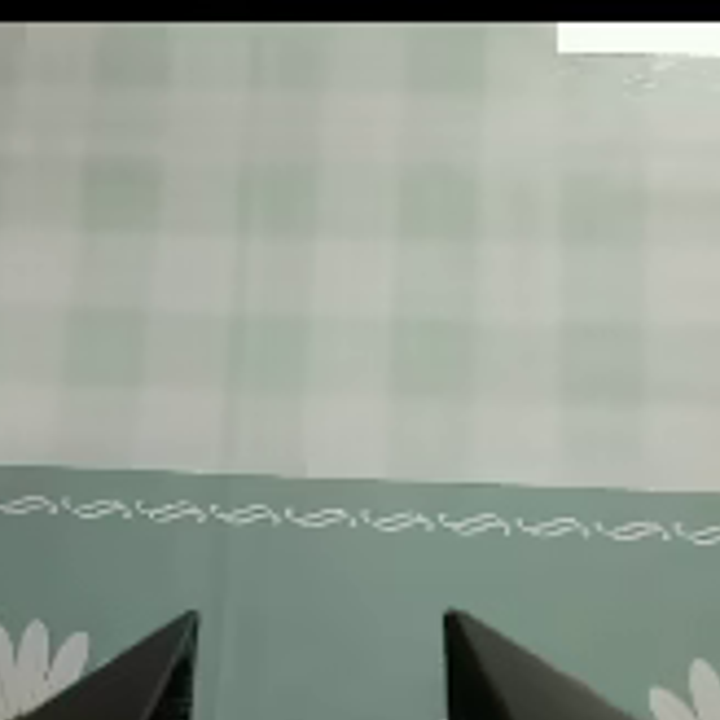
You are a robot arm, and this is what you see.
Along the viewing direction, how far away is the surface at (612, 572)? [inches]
It's roughly 17.9in from the lens.
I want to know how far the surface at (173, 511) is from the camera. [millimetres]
468mm, roughly.
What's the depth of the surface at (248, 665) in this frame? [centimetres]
44.4cm or so.
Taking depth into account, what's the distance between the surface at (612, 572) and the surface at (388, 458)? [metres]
The distance is about 0.114m.
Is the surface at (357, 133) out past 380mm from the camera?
Yes
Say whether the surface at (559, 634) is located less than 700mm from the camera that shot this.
Yes
